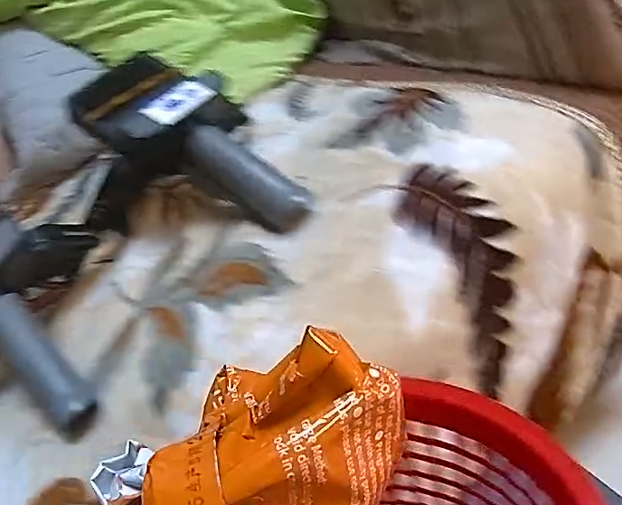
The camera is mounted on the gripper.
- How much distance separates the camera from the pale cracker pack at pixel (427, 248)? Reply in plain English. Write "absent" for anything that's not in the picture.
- absent
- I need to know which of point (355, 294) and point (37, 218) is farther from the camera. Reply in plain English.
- Point (37, 218) is further away.
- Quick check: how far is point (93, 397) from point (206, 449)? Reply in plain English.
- The distance is about 21.4 cm.
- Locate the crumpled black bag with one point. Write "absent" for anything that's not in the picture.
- absent
